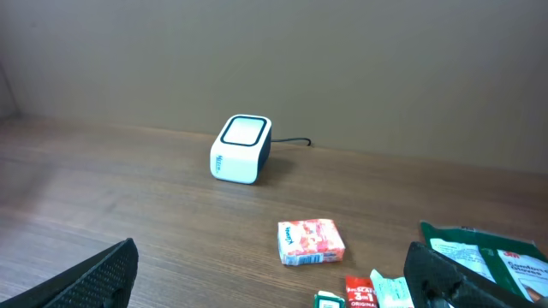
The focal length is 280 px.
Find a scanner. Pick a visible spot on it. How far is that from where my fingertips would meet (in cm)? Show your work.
Where the fingertips would meet: at (270, 255), depth: about 9.5 cm
Scanner: at (241, 149), depth: about 48.2 cm
Ahead = object depth - fingertip depth = 48.2 - 9.5 = 38.7 cm
Right of the fingertips: about -5.1 cm
Down from the fingertips: about -4.2 cm
Distance = sqrt(ahead^2 + right^2 + down^2) = sqrt(38.7^2 + (-5.1)^2 + (-4.2)^2) = 39.3 cm
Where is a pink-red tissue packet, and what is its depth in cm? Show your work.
Pixel: (312, 241)
Opposite edges: (278, 244), (341, 239)
Span in the image = sqrt((341 - 278)^2 + (244 - 239)^2) = 63 px
Real span: about 7.5 cm
Depth = focal length * real span / span in the image = 280 * 7.5 / 63 = 33.3 cm
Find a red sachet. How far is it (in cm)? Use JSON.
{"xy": [361, 290], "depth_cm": 29.0}
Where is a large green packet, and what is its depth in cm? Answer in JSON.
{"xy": [488, 251], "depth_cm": 33.1}
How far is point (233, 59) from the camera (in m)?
0.611
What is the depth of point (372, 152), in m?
0.613
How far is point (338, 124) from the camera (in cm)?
60.9
